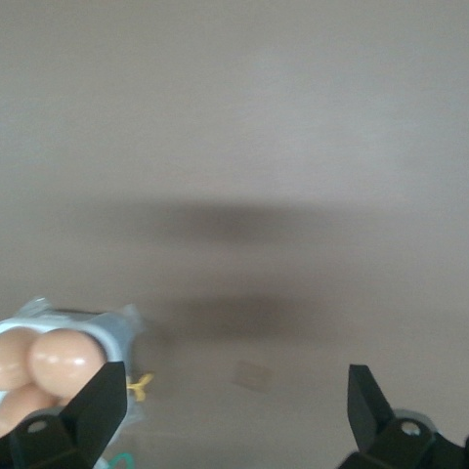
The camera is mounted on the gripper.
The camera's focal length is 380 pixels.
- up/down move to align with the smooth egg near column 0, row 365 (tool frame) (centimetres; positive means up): -4
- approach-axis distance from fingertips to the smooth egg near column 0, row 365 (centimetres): 10
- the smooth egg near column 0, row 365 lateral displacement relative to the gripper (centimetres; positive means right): -18
